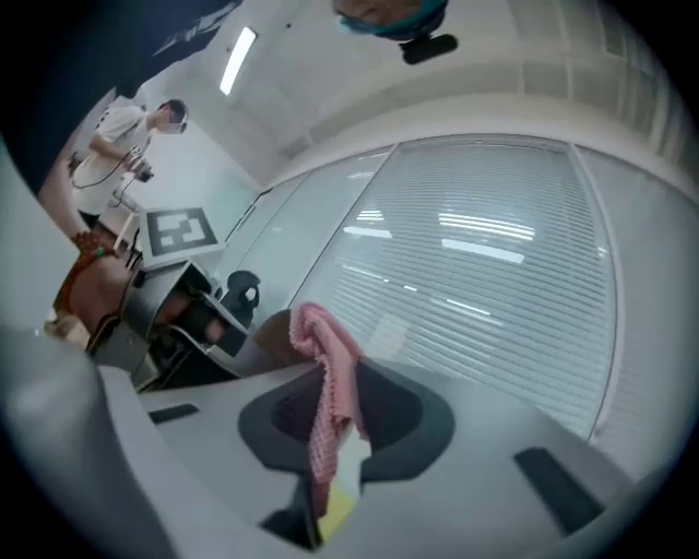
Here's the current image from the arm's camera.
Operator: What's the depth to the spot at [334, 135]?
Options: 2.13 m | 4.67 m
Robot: 2.13 m
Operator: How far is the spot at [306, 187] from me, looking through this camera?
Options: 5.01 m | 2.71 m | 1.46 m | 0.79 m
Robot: 1.46 m
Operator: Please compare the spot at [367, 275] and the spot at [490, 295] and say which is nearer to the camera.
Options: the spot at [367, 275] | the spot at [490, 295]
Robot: the spot at [490, 295]
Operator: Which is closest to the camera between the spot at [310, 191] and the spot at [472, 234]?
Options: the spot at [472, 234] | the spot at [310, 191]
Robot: the spot at [472, 234]
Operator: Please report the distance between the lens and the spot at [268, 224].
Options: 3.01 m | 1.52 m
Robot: 1.52 m
